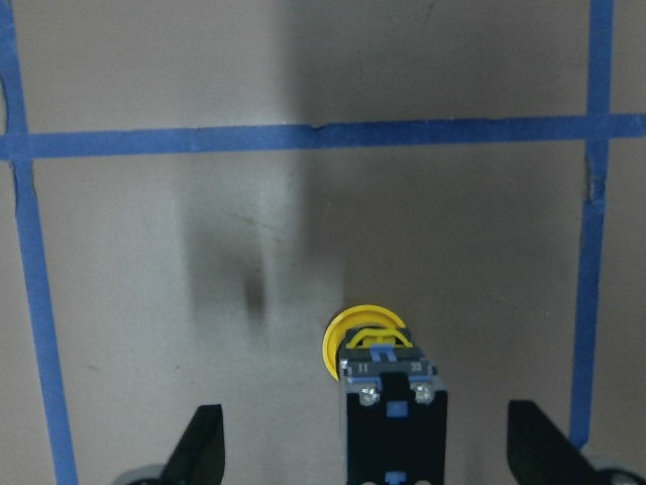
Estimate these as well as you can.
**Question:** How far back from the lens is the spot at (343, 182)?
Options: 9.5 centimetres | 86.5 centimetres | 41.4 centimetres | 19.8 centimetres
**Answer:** 19.8 centimetres

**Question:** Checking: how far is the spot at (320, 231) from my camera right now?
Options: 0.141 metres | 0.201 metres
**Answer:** 0.201 metres

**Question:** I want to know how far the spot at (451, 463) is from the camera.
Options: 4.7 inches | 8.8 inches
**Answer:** 8.8 inches

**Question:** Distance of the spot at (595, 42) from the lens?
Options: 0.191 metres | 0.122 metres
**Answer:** 0.191 metres

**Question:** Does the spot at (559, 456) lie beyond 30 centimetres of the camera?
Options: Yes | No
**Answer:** No

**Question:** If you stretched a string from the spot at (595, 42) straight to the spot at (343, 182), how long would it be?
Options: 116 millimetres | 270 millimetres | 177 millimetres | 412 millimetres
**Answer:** 116 millimetres

